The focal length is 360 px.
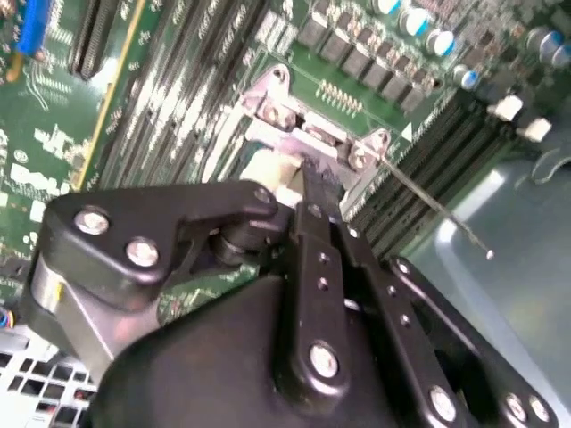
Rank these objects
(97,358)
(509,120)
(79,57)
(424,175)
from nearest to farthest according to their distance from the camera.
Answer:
(97,358), (79,57), (509,120), (424,175)

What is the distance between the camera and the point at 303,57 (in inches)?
5.60

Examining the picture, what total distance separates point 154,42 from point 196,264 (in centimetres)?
8.8

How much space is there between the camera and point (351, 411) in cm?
6.4

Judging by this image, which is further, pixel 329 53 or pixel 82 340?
pixel 329 53

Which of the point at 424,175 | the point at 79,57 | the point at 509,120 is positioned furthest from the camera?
the point at 424,175

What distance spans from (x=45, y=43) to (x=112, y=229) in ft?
0.350

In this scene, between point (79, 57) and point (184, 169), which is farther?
point (184, 169)

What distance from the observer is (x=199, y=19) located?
0.427 feet

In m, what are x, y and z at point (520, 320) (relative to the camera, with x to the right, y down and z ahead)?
(0.097, 0.045, 0.144)

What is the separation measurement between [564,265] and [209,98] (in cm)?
15.8

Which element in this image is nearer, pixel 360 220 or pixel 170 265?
pixel 170 265

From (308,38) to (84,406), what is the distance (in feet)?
0.886

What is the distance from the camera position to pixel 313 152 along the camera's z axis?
0.160 metres

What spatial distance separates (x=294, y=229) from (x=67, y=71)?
0.369 ft

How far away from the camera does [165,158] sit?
16.0 centimetres

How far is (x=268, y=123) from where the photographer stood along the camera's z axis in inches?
6.00

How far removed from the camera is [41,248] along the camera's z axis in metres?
0.069

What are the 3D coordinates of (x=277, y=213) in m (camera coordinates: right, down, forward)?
(-0.002, 0.000, 0.117)

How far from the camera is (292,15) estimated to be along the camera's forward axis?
0.133m

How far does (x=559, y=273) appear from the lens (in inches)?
5.45

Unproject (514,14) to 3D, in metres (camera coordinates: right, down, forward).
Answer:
(0.092, -0.079, 0.139)
